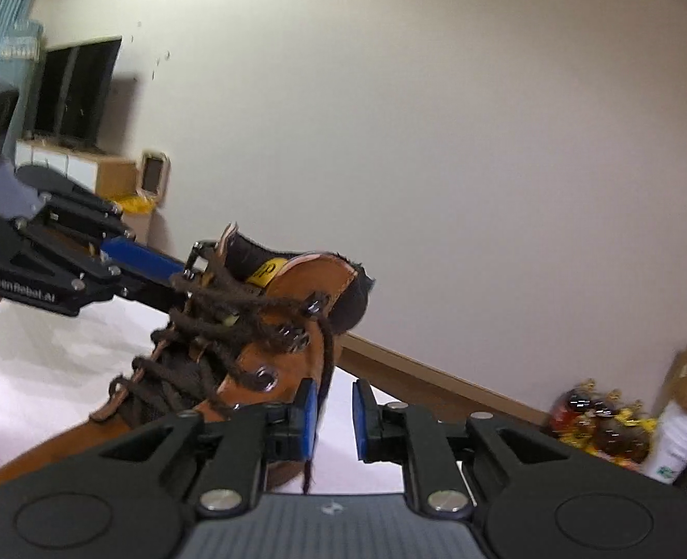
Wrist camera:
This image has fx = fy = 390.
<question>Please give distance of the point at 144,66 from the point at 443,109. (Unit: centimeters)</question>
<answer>184.8 cm</answer>
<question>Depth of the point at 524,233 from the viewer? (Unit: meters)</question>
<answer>1.586 m</answer>
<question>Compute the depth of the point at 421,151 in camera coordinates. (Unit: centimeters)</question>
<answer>166.2 cm</answer>
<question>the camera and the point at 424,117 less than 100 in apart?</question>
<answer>Yes</answer>
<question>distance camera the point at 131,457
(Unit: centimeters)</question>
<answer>7.1 cm</answer>
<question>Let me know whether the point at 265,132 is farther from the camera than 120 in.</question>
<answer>No</answer>
